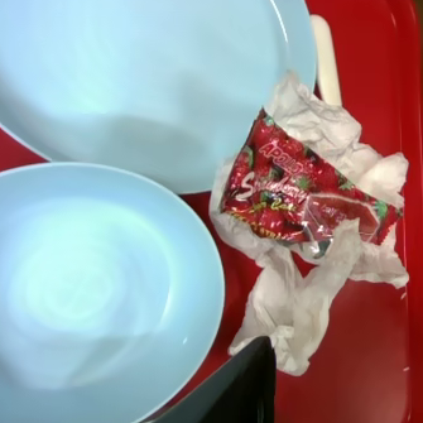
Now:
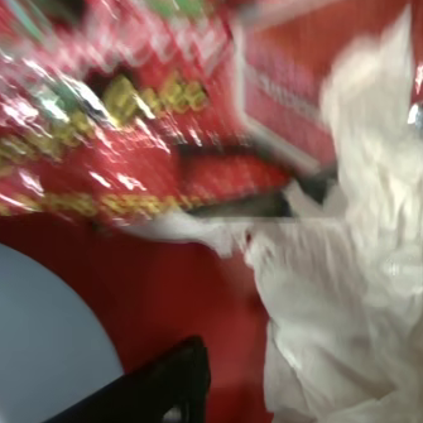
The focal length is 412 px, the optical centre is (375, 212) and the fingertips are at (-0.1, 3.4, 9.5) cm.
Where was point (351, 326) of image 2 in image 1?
[283, 301]
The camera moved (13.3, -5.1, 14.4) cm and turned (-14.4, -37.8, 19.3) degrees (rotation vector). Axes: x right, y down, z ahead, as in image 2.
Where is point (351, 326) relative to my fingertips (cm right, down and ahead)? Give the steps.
Match in image 1: (283, 301)
Lens distortion: small
Corrected for the turn = (283, 301) rotated by (14.4, 37.8, -19.3) degrees = (584, 175)
Shift in x = 584 - 351 = 233 px
Pixels from centre = 584 - 375 = 209 px
Depth = (focal length · move right - pixels from centre · move ahead) / shift = (412 · 13.3 - 209 · 14.4) / 233 = (5479.6 - 3009.6) / 233 = 2470 / 233 = 10.6 cm
Right of the camera = (x - centre x) · depth / focal length = (351 - 375) · 10.6 / 412 = -0.6 cm
Down from the camera = (y - centre y) · depth / focal length = (326 - 212) · 10.6 / 412 = 2.9 cm
Offset = (right, down, depth) - fingertips = (-0.6, 2.9, 10.6) - (-0.1, 3.4, 9.5) = (-0.5, -0.5, 1.1) cm
Would the fingertips close on that exact spot? maybe
